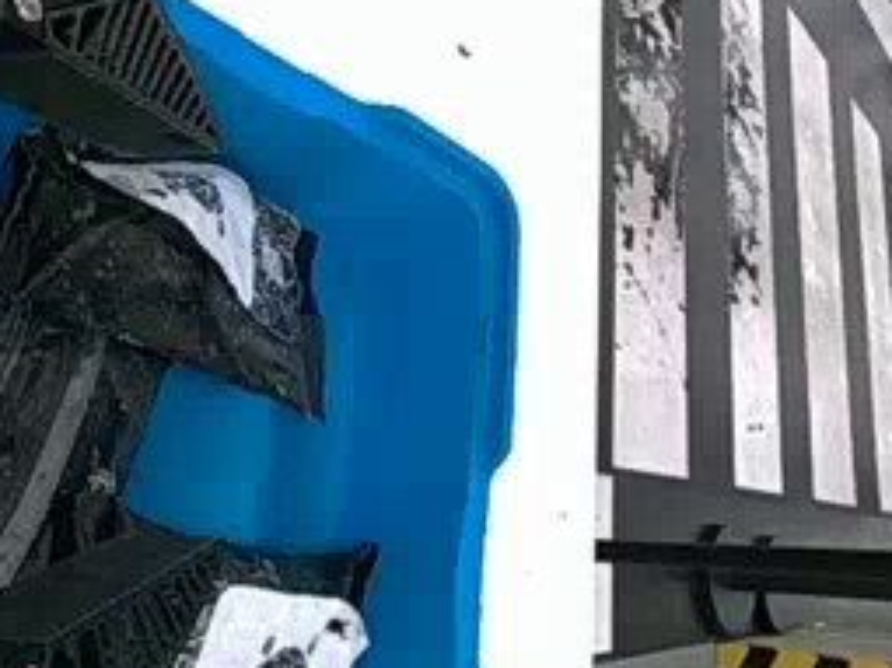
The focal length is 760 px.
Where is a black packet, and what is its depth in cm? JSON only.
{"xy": [110, 267], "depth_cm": 20.8}
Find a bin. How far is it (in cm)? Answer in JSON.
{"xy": [253, 473], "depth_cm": 29.6}
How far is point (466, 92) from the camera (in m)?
0.43
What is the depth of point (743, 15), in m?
3.04
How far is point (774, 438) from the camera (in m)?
2.73
